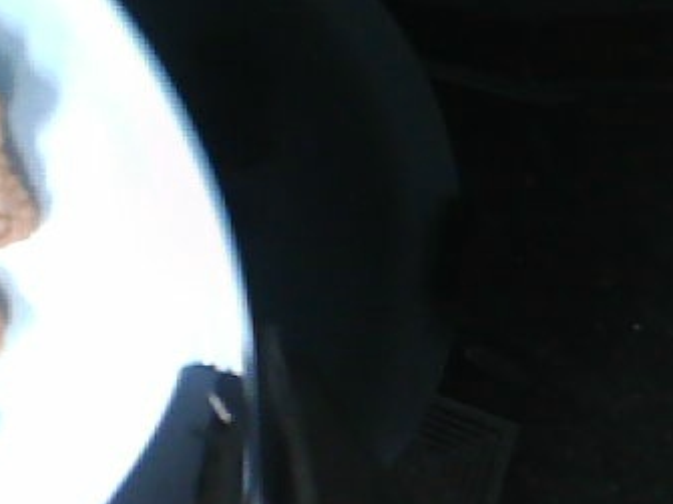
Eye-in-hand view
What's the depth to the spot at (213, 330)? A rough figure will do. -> 5 inches
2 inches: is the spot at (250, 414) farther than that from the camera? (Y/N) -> Y
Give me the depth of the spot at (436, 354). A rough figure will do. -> 7 inches
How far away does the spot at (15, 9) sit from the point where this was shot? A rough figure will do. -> 5 inches
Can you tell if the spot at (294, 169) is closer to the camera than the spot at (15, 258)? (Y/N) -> N
